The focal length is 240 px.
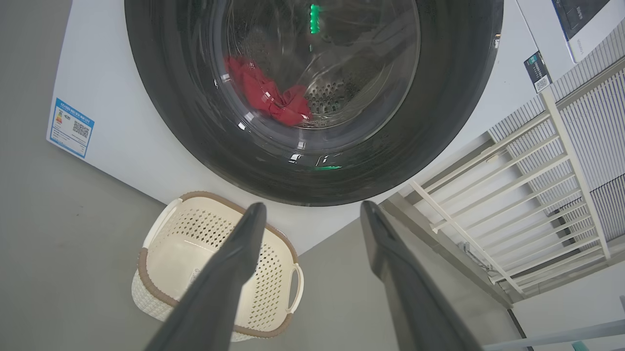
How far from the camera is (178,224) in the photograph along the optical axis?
51.8cm

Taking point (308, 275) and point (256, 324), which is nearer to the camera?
point (256, 324)

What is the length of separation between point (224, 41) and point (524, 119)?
5.485 feet

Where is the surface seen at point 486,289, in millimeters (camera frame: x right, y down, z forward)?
(1542, 899, 2077)

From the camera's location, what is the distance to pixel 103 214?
0.47 metres

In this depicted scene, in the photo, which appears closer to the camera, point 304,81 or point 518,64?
point 518,64

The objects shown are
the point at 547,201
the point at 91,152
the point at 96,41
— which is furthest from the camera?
the point at 547,201

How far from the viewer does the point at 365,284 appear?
95.7cm

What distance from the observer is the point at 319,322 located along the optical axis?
686 millimetres

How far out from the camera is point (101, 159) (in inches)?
18.26

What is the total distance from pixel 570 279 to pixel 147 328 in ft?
10.62

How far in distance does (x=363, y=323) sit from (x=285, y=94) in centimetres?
77.0

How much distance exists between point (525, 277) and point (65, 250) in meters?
3.06

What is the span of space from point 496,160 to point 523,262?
3.951 ft

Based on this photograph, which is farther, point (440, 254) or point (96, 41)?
point (440, 254)

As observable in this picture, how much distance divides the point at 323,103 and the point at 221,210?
0.32m

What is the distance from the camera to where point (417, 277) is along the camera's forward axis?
66 millimetres

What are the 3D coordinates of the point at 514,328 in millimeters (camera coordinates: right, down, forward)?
(1947, 1350, 2203)

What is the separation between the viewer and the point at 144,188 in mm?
511

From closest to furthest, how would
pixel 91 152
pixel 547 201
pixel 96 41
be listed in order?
1. pixel 96 41
2. pixel 91 152
3. pixel 547 201

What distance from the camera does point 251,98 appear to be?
43.8cm

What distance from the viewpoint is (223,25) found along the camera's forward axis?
1.167ft

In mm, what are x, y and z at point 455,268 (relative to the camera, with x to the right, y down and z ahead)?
(1152, 645, 1902)
